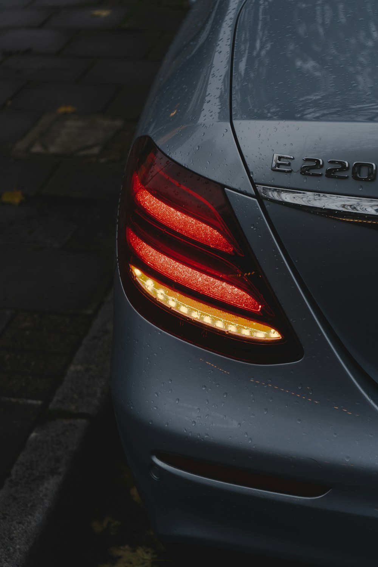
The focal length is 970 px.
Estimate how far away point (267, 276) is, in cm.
134.9
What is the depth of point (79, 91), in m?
4.212
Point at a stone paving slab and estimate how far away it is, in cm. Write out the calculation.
Location: (63, 97)
Edge pixels: (12, 99), (113, 97)
Size in the image = √((113 - 12)² + (99 - 97)²) = 101 px
Physical size ≈ 43.1 cm
Depth = focal length · physical size / size in the image = 970 · 43.1 / 101 = 413.9 cm
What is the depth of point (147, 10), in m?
5.521
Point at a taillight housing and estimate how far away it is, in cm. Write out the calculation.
Location: (195, 263)
Edge pixels: (127, 163), (263, 361)
Size in the image = √((263 - 127)² + (361 - 163)²) = 240 px
Physical size ≈ 34.8 cm
Depth = focal length · physical size / size in the image = 970 · 34.8 / 240 = 140.7 cm
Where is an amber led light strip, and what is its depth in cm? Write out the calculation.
Location: (205, 310)
Edge pixels: (131, 271), (279, 339)
Size in the image = √((279 - 131)² + (339 - 271)²) = 163 px
Physical size ≈ 23.5 cm
Depth = focal length · physical size / size in the image = 970 · 23.5 / 163 = 139.8 cm
